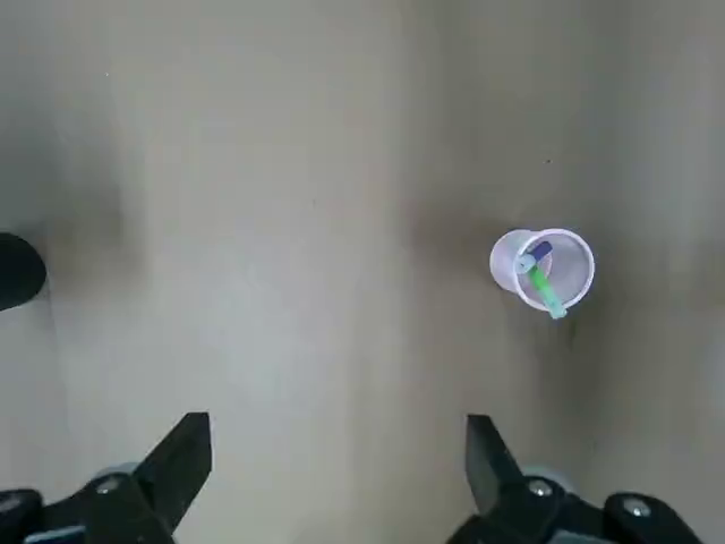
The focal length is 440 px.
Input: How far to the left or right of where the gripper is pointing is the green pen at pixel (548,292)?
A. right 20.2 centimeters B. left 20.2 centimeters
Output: A
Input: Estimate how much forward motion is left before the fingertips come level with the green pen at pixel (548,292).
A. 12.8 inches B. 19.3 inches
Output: A
